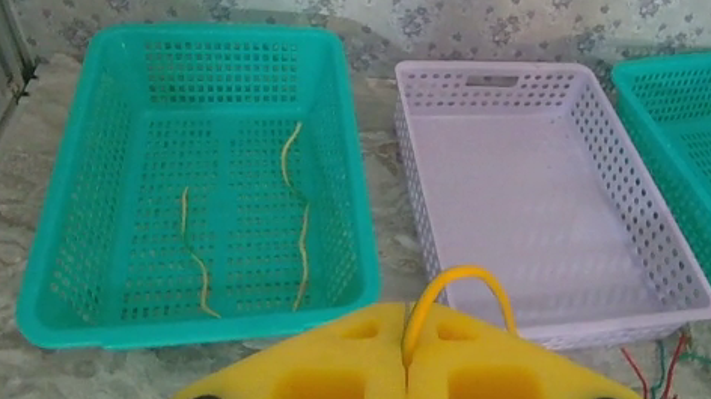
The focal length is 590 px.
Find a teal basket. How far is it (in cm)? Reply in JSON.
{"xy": [184, 106], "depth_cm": 69.1}
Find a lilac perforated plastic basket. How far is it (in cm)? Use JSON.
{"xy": [532, 188], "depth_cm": 69.7}
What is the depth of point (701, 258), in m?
0.632
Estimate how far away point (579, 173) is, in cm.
72.3
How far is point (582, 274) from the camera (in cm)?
62.6
